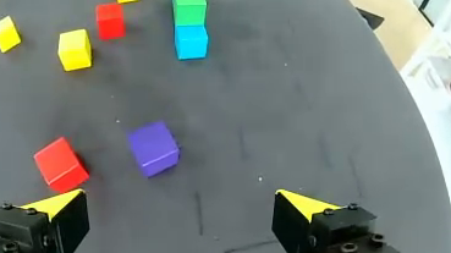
Can you tell how far the purple cube at [153, 146] is from the camera?
Roughly 18.8 cm

Please work out how wide the purple cube at [153, 146] is.
Roughly 3.1 cm

Which is farther out, the end yellow cube at [4, 29] or the red cube at [61, 168]?
The end yellow cube

